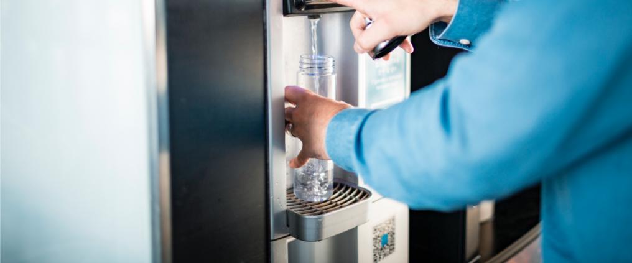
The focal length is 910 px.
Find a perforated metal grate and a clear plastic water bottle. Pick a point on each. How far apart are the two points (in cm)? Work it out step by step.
Perforated metal grate: pixel (329, 204), depth ≈ 134.5 cm
Clear plastic water bottle: pixel (315, 169), depth ≈ 137.1 cm
Difference in the image plane ≈ 5.6 cm
Depth difference = 137.1 − 134.5 = 2.6 cm
Straight-line distance = √(difference in the image plane² + depth difference²) = √(5.6² + 2.6²) = 6.2 cm
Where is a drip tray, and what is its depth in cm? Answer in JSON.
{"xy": [328, 213], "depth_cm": 129.5}
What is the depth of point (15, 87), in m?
1.31
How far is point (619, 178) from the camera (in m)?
1.04
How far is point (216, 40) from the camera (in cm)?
116.5
